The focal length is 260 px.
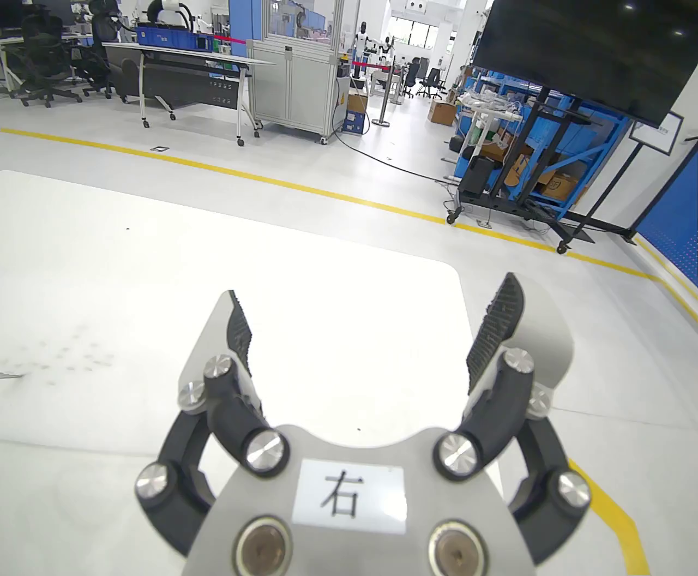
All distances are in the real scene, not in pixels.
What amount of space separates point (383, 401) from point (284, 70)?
3257mm

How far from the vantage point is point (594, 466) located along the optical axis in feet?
2.80

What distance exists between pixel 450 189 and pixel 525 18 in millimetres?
1438

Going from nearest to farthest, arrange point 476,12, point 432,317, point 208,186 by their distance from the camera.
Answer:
point 432,317
point 208,186
point 476,12

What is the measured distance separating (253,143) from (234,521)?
3409 mm

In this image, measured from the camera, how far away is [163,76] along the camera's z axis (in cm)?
231.7

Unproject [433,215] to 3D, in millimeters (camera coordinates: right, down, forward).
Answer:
(695, -522, 2197)

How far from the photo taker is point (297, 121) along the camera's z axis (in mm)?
2860

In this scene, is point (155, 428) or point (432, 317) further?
point (432, 317)

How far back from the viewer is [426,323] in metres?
0.40

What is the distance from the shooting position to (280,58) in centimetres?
248.4

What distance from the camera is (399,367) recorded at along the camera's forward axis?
0.34 metres

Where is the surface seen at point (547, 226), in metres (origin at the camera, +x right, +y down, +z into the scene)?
(1.759, -0.457, 2.279)

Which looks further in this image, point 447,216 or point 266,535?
point 447,216

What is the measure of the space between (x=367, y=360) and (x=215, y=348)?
0.27 metres

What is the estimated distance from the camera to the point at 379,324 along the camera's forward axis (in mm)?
383

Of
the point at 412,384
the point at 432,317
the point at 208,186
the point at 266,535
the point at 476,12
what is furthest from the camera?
the point at 476,12

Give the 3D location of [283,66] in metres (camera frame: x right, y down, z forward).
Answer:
(-0.689, -2.130, 2.522)

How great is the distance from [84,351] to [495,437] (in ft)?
1.42

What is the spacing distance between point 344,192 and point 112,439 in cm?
226.6

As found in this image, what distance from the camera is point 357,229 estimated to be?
1897 mm

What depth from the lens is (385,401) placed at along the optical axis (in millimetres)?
300

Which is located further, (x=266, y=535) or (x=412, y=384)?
(x=412, y=384)
